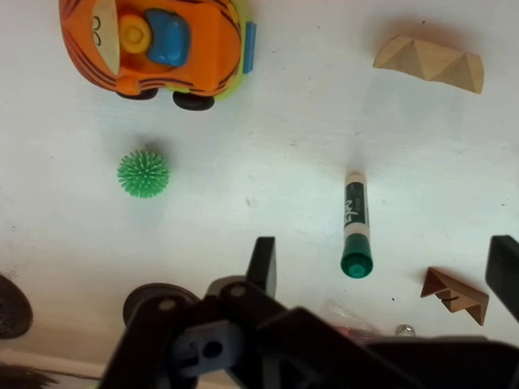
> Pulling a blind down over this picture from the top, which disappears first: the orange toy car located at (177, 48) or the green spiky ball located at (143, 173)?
The orange toy car.
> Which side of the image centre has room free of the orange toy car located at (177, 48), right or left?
Right.
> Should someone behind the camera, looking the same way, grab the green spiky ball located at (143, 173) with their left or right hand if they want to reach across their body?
Right.
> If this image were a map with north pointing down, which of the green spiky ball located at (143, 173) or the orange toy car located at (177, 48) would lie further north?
The green spiky ball.
